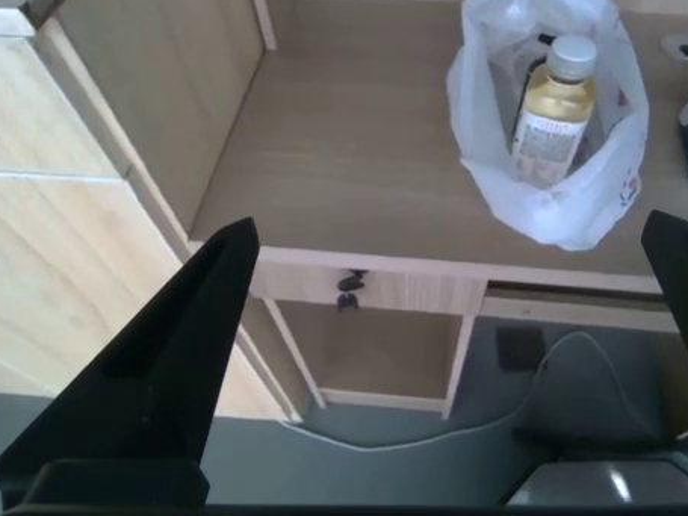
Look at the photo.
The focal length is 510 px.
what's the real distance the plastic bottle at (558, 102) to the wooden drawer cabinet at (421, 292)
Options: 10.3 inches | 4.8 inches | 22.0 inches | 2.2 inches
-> 10.3 inches
